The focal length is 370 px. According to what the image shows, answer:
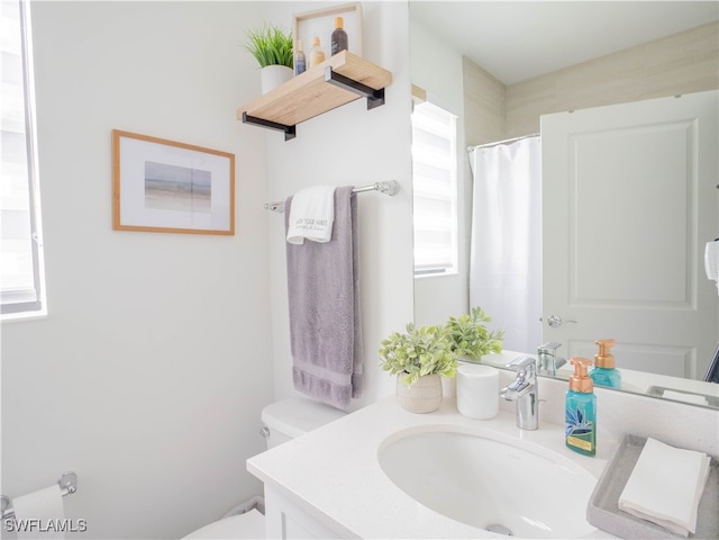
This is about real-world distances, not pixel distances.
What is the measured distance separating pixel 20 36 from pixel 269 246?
998mm

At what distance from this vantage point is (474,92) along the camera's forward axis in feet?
3.23

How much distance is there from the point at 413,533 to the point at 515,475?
339 mm

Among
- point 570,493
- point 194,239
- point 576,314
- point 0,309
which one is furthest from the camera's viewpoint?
point 194,239

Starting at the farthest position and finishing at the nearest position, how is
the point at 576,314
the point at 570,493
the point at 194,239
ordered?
the point at 194,239, the point at 576,314, the point at 570,493

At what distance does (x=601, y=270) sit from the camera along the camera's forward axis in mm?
812

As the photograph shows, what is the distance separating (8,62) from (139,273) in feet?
2.26

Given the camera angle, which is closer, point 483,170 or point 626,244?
point 626,244

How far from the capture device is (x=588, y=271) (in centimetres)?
83

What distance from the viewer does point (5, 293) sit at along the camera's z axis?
105cm

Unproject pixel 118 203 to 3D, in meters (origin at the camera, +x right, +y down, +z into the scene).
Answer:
(-0.79, -0.22, 1.21)

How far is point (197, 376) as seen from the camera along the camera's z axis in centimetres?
142

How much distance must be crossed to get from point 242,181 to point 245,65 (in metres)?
0.48

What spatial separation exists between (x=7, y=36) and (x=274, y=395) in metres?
1.52

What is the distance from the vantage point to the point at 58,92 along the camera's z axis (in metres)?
1.10

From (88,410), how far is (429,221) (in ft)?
3.98

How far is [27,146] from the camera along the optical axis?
108cm

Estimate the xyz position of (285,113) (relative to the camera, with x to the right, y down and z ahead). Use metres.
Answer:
(-0.27, -0.57, 1.35)

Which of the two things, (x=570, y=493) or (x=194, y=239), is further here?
(x=194, y=239)

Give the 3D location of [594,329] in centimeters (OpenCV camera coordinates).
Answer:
(53, 13, 83)

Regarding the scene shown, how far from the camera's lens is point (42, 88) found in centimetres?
107

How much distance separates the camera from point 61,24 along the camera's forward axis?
111 cm

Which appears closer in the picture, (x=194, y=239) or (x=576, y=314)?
(x=576, y=314)
